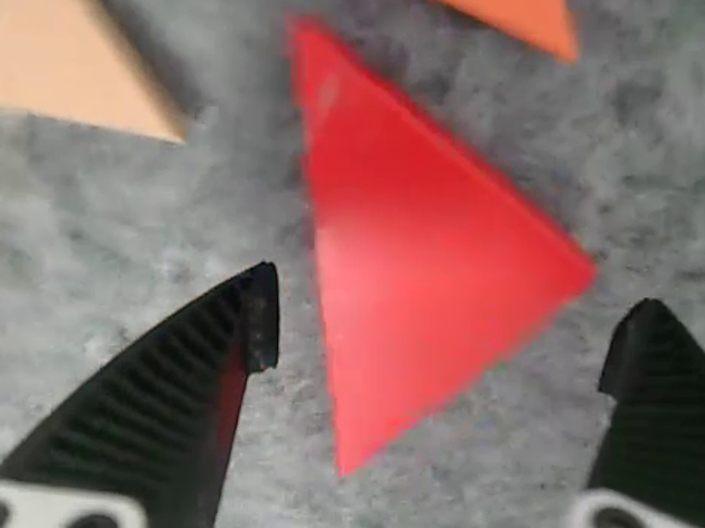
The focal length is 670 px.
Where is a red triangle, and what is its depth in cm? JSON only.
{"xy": [442, 268], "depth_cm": 11.8}
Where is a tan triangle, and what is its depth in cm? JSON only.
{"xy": [53, 57], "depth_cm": 10.8}
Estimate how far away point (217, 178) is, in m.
0.124
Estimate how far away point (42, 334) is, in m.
0.139
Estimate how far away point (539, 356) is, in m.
0.138
